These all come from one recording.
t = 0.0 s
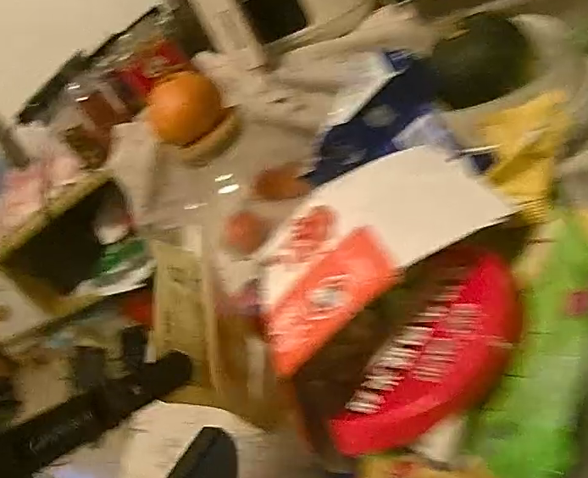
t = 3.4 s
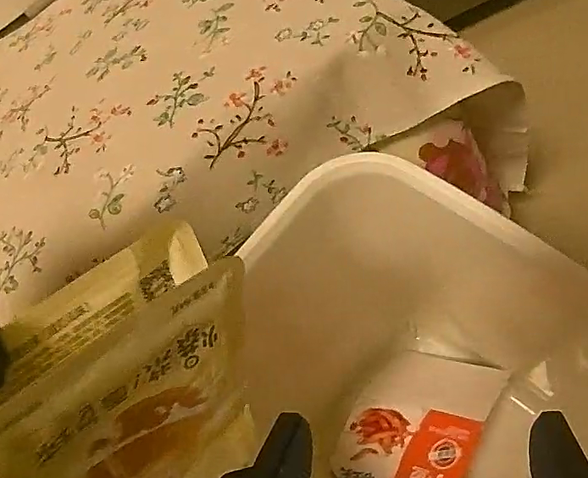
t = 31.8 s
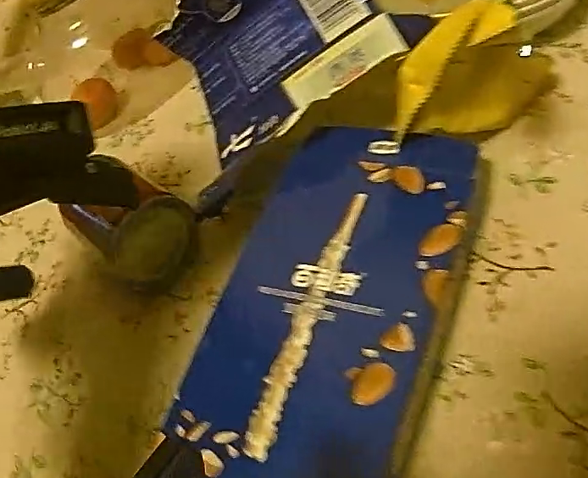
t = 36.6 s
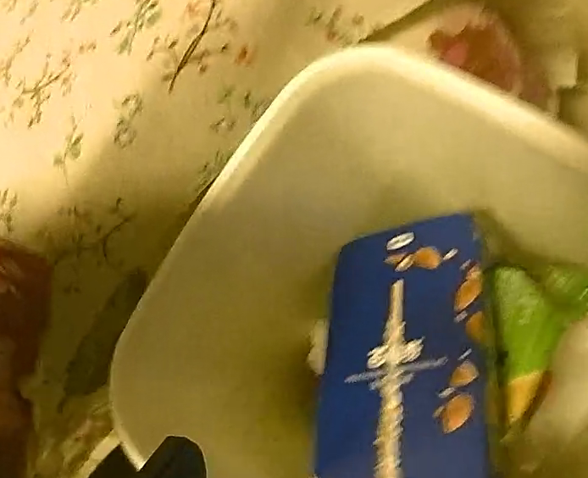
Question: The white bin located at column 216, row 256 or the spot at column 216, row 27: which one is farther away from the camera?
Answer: white bin located at column 216, row 256

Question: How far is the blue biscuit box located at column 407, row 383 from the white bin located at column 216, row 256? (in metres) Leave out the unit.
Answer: 0.111

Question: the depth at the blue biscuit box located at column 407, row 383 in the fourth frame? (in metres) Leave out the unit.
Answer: 0.234

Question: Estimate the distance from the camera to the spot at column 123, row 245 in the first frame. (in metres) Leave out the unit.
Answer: 0.998

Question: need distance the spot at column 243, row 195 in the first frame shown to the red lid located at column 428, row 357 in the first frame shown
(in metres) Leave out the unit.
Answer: 0.354

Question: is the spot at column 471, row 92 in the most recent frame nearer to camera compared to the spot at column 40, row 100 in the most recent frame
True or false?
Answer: True.

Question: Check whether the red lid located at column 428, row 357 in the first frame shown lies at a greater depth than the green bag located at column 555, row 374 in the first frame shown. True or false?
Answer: True.

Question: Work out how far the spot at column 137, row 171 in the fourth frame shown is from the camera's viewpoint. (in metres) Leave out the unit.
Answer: 0.236

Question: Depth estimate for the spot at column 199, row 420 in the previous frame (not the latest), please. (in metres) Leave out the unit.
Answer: 0.185

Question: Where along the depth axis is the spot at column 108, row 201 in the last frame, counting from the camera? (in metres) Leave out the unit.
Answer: 0.237

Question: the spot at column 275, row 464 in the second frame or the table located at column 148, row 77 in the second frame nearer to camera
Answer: spot at column 275, row 464 in the second frame

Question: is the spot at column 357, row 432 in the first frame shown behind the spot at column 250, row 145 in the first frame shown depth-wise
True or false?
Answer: False.

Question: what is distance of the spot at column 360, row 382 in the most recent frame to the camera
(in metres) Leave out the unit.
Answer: 0.250

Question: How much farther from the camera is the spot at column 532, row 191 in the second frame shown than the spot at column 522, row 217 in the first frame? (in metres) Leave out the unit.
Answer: 0.272

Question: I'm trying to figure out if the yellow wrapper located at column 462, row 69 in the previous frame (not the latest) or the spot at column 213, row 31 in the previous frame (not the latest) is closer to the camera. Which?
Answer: yellow wrapper located at column 462, row 69 in the previous frame (not the latest)

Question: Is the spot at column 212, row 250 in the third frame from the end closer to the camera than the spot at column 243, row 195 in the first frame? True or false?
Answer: True.

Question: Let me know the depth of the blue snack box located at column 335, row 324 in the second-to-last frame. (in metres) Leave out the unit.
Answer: 0.188

